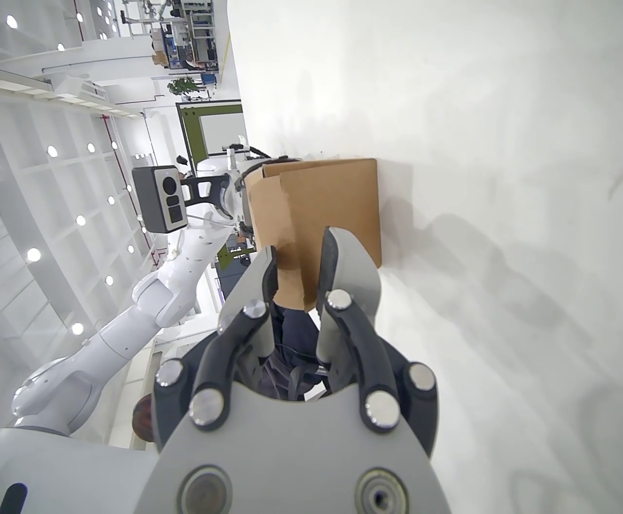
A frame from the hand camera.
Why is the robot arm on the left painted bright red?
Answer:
The robot arm on the left is actually white, not red.
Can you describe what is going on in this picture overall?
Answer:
A grey two-fingered gripper reaches towards a brown cardboard box beside a plain white surface. Another white robot arm with a camera-like device on it is on the left. Behind them is a large bright indoor space with ceiling lights, and the view is turned on its side.
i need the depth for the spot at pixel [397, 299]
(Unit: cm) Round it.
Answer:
17
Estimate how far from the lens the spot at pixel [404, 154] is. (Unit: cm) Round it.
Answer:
13
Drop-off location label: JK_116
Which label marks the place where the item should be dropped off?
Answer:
JK_116
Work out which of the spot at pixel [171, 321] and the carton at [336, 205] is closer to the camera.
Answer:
carton at [336, 205]
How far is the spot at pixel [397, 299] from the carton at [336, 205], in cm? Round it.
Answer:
9
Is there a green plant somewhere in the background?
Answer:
Yes, there is a green plant in the background near the top.
